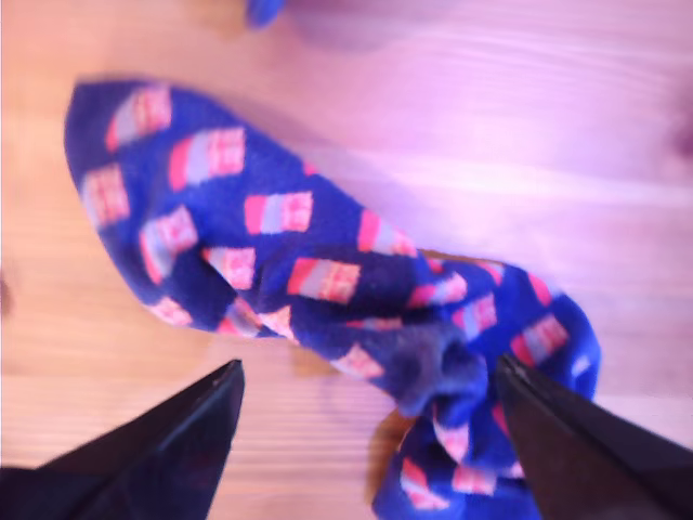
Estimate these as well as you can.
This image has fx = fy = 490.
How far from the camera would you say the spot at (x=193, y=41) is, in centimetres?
Around 17.9 cm
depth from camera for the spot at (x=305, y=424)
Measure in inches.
Around 8.3 in
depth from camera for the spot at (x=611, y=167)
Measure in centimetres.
Around 20.3 cm
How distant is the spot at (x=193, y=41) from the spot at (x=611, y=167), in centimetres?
Around 17.1 cm
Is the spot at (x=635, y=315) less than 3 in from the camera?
No
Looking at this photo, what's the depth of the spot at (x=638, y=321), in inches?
Around 8.5 in
